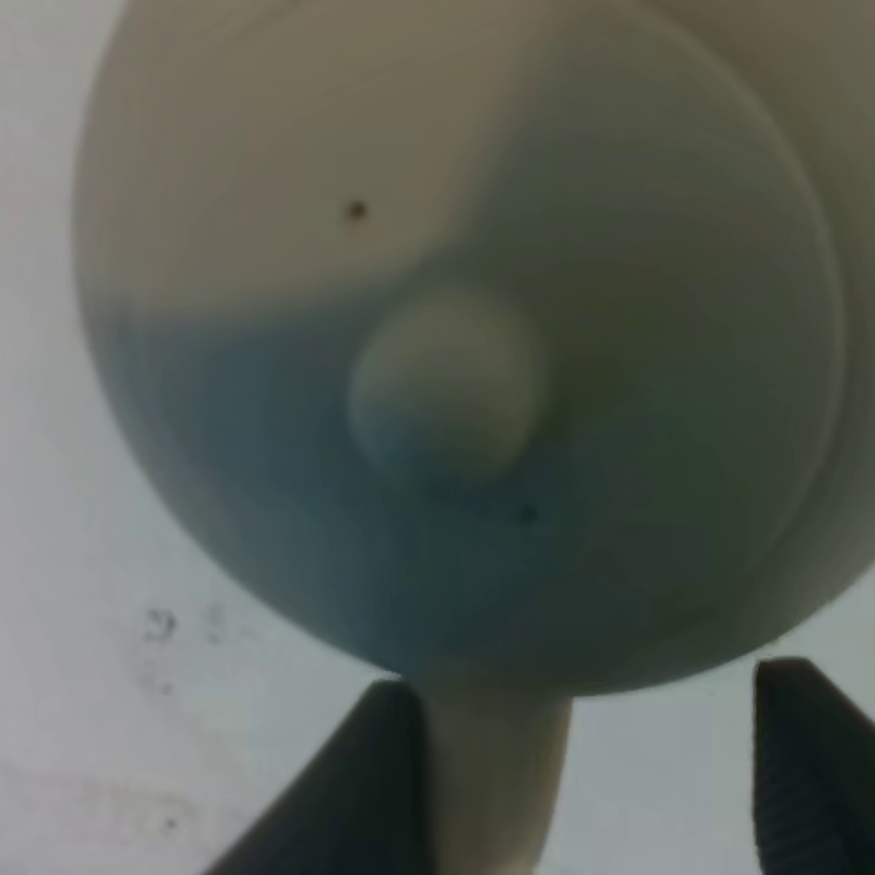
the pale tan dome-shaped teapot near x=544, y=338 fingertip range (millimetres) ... 52
